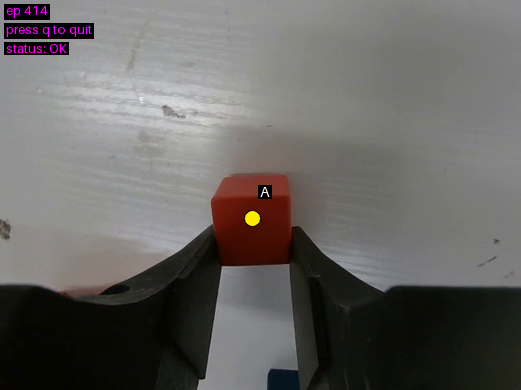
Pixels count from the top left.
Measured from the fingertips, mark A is 2.5 centimeters away.
